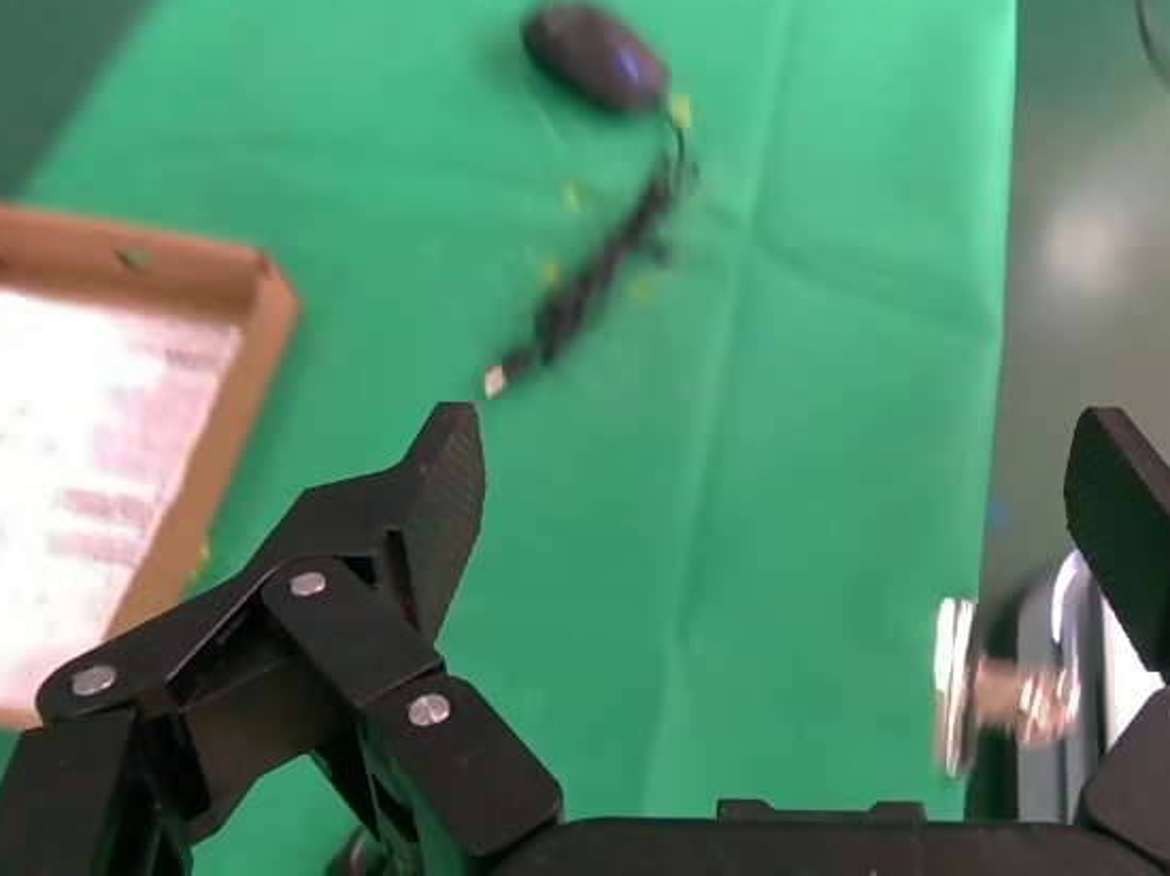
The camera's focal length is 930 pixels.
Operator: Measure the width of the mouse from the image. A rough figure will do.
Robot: 6 centimeters.
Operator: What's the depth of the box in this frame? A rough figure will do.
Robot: 47 centimeters.
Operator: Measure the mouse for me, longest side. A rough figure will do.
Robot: 10 centimeters.
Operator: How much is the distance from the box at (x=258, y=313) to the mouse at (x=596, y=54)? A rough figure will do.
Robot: 26 centimeters.
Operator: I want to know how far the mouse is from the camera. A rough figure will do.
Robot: 58 centimeters.
